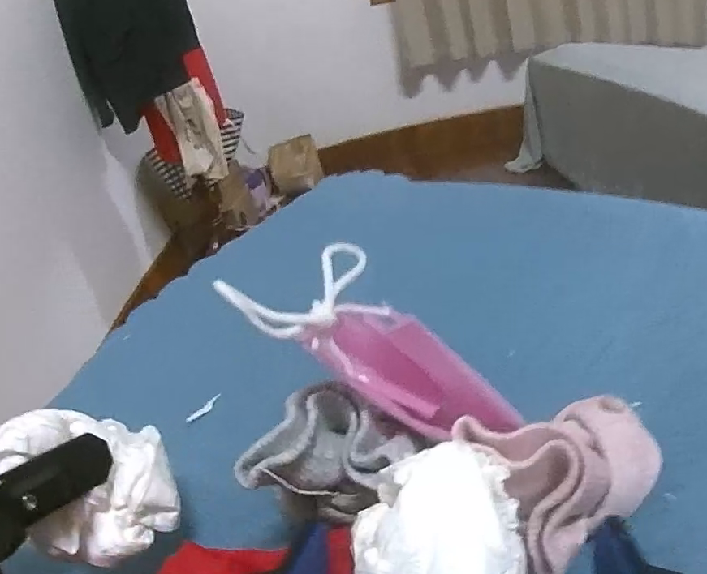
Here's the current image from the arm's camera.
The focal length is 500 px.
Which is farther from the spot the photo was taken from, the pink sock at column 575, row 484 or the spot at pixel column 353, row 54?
I'd go with the spot at pixel column 353, row 54.
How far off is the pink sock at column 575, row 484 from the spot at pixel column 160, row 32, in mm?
It comes to 1458 mm.
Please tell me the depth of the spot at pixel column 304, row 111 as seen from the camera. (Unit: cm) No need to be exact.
About 229 cm.
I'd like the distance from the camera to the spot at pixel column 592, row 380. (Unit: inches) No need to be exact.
The spot at pixel column 592, row 380 sits about 7 in away.
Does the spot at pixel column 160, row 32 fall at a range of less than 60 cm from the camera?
no
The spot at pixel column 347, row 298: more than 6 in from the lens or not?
yes
